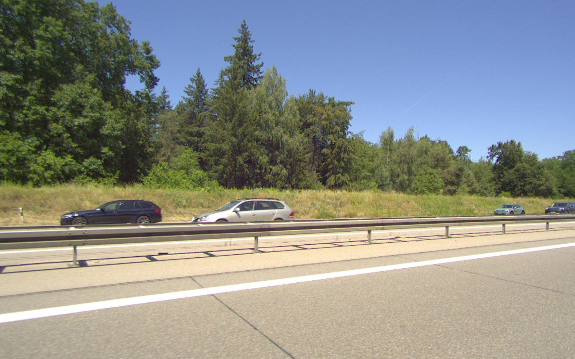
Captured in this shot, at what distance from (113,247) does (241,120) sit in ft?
130

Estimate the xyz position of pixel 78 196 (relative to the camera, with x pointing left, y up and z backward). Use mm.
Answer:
(15327, -1191, -24282)

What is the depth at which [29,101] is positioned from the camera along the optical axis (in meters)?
31.1

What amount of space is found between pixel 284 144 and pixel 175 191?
75.1 ft

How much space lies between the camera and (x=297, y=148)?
5023cm

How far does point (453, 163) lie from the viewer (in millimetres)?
67850

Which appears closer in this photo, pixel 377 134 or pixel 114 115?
pixel 114 115

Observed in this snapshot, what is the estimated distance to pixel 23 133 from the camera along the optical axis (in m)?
31.4

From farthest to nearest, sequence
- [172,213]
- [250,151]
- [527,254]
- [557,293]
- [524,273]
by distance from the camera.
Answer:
1. [250,151]
2. [172,213]
3. [527,254]
4. [524,273]
5. [557,293]

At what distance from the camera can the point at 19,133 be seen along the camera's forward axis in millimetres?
30402

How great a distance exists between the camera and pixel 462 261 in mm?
7459

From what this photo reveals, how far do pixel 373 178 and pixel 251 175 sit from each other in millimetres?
21067

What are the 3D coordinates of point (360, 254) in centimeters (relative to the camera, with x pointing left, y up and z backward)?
(-172, -170, -791)

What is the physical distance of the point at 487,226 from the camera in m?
16.7

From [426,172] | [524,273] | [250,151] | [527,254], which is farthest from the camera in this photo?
[426,172]

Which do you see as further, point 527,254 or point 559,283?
point 527,254

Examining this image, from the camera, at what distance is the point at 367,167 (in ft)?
219

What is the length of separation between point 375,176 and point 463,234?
150 feet

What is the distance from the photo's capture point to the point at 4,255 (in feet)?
23.8

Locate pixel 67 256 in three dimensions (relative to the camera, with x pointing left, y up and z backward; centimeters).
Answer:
(476, -160, -713)

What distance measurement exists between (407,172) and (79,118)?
52.3 m

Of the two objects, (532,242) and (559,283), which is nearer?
(559,283)

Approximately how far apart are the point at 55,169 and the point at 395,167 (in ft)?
170
